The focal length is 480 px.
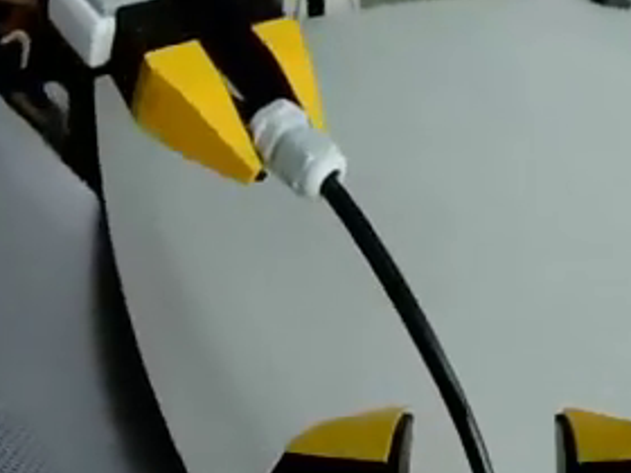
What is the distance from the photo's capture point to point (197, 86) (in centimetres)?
12.7

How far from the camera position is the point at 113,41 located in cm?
12.5

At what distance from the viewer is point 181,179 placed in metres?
0.397

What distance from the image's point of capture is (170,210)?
0.369 metres

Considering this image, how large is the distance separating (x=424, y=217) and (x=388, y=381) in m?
0.137

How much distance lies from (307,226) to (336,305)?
74mm

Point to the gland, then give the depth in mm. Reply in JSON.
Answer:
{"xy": [303, 161], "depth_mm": 117}

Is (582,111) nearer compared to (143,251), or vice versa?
(143,251)

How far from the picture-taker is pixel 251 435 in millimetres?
237

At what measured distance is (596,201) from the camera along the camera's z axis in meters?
0.340

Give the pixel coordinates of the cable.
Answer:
[438,357]

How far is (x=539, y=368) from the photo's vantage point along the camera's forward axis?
0.801ft

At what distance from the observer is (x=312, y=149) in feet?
0.385

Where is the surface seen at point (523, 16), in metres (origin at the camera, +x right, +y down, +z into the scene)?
(0.329, -0.365, 0.671)

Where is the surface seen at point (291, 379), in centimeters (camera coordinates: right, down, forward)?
(-1.6, 7.9, 26.0)

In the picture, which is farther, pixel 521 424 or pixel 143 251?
pixel 143 251

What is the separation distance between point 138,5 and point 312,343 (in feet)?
0.668

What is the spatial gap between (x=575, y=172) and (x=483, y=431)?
0.855ft
